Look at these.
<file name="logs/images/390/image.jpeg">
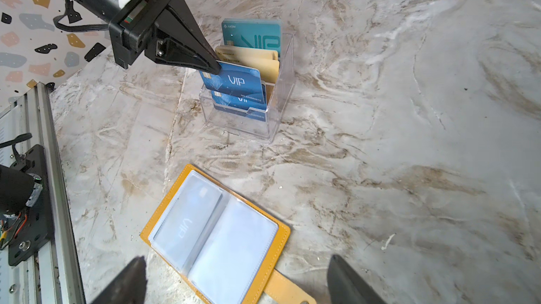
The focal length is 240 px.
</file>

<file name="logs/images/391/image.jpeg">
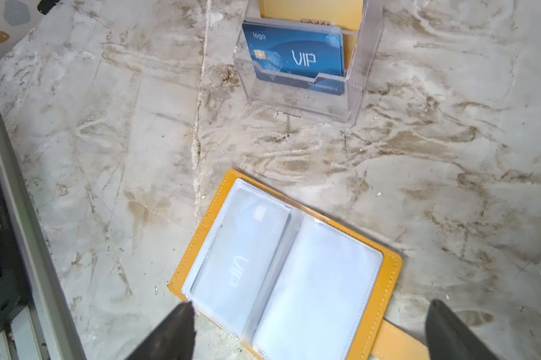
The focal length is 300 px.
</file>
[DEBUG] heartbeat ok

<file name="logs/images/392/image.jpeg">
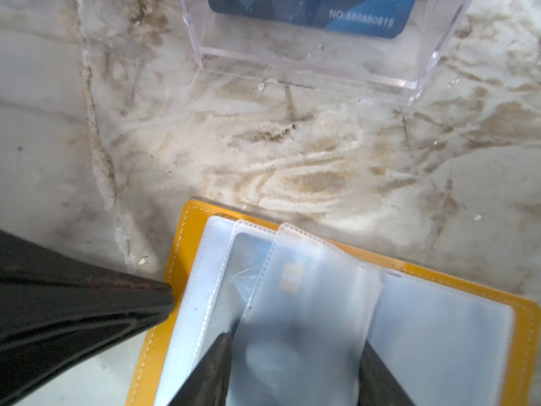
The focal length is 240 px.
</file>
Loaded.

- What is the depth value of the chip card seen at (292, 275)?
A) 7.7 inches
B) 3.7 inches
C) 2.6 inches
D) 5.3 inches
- B)
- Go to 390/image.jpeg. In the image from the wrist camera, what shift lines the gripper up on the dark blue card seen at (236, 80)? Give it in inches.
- right: 0.1 inches / up: 0.5 inches
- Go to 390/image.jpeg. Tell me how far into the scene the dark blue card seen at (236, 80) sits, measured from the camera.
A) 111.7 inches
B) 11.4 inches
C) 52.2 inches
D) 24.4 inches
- B)
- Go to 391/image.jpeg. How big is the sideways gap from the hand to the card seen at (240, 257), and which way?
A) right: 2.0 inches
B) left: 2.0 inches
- B)
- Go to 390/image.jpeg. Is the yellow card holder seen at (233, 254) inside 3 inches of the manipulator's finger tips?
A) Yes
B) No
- B)
